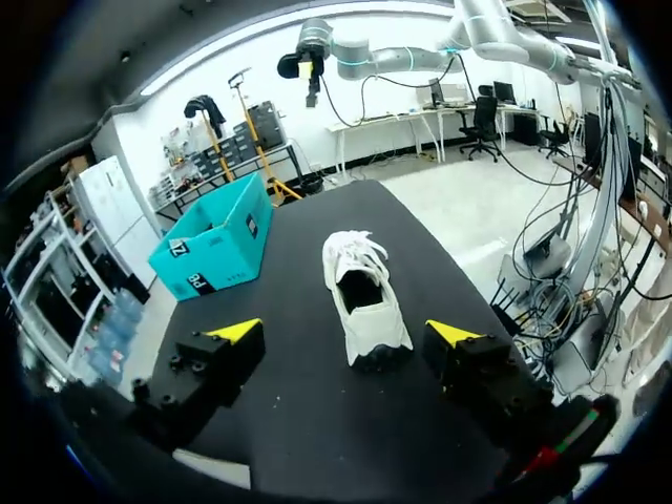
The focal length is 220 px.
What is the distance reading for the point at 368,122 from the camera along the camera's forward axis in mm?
2426

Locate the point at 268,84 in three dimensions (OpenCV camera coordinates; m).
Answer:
(-0.966, -2.162, 2.241)

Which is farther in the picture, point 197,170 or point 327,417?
point 197,170

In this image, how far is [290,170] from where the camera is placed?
3078mm

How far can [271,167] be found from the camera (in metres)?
2.99

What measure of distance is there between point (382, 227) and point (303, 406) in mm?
425

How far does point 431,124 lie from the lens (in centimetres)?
281.2

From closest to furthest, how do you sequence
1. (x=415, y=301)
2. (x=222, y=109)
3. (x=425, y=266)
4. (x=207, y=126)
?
(x=415, y=301) → (x=425, y=266) → (x=207, y=126) → (x=222, y=109)

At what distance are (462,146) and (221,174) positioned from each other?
11.669ft

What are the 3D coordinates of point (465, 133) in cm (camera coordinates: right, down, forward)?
(179.3, -162.7, 250.8)

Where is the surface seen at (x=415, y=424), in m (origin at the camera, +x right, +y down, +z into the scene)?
(0.090, 0.216, 0.192)

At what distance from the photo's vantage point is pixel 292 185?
3.16 metres

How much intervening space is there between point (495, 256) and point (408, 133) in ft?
8.48

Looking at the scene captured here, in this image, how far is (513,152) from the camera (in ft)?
8.44

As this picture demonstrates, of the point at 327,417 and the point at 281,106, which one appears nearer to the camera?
the point at 327,417

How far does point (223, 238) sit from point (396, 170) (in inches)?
109.69

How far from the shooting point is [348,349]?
289 mm

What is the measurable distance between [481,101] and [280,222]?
2.95m

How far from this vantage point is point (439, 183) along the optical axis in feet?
7.44

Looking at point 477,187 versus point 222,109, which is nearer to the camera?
point 477,187

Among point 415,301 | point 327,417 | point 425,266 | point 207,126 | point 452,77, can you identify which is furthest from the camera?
point 452,77

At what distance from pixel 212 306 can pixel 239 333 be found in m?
0.47

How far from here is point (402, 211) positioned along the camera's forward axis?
0.57 meters
